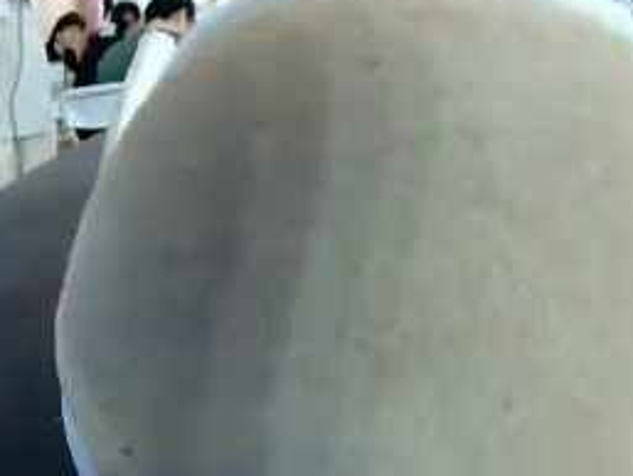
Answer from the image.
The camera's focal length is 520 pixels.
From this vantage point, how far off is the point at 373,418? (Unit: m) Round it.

Around 0.04 metres

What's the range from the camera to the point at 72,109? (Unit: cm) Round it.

Around 169 centimetres

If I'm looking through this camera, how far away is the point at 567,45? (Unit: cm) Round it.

Around 4 centimetres

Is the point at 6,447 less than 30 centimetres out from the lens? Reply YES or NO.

YES

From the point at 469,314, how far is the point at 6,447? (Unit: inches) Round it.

Around 7 inches

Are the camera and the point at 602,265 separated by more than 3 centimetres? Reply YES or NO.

YES

